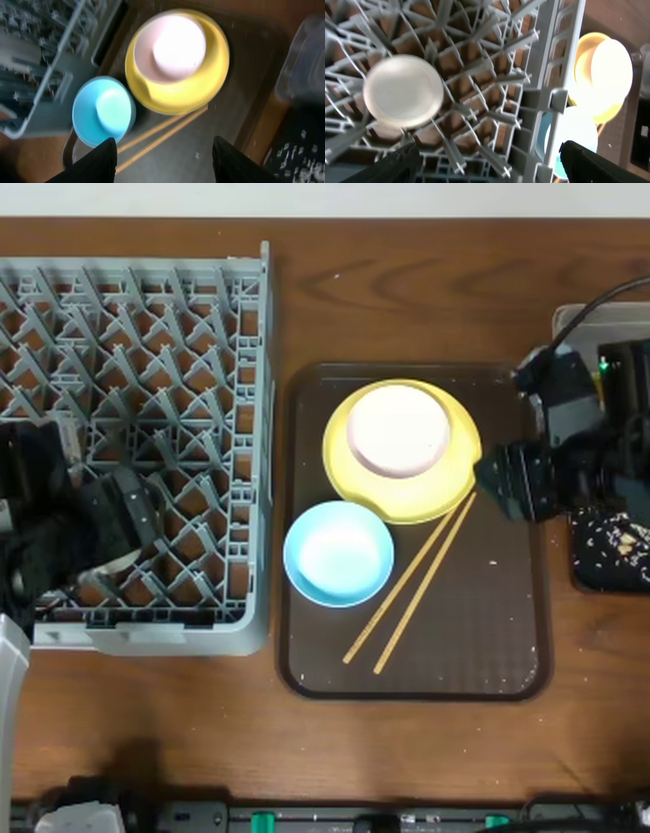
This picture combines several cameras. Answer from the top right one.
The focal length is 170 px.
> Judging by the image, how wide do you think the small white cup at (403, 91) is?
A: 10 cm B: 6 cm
B: 6 cm
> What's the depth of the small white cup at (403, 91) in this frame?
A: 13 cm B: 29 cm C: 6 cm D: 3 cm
A: 13 cm
